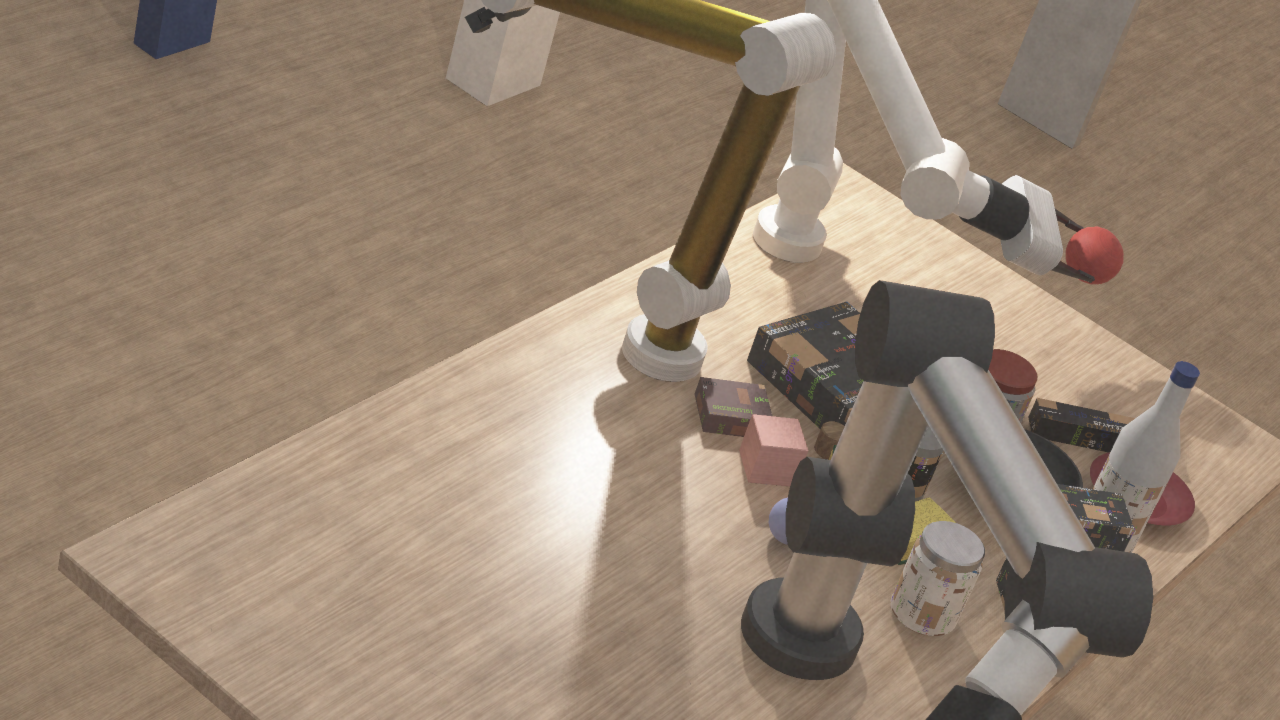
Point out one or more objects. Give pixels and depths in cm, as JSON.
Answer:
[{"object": "box", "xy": [729, 405], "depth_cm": 291.6}, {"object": "cylinder", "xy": [828, 438], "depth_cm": 291.0}]

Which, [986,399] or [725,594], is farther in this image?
[725,594]

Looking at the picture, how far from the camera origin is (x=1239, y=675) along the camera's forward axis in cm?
422.0

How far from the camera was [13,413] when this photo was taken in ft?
12.928

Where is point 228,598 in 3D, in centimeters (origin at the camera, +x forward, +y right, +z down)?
(246.8, -43.2, 25.1)

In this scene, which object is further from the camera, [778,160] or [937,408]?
[778,160]

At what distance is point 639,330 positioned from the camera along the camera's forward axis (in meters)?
2.984

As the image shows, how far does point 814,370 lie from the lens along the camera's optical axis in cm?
297.3

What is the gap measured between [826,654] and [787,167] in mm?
852

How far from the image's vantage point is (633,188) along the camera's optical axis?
5007 millimetres

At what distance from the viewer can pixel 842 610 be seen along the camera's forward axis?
8.471ft

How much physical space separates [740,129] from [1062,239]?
2.672m

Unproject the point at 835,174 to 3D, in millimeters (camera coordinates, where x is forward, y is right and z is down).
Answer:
(3222, 268, -254)

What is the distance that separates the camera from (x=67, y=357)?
13.422 ft

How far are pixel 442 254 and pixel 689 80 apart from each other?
105.4 centimetres

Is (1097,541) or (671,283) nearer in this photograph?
(1097,541)

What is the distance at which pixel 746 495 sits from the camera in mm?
2830

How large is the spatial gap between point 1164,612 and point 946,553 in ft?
5.867
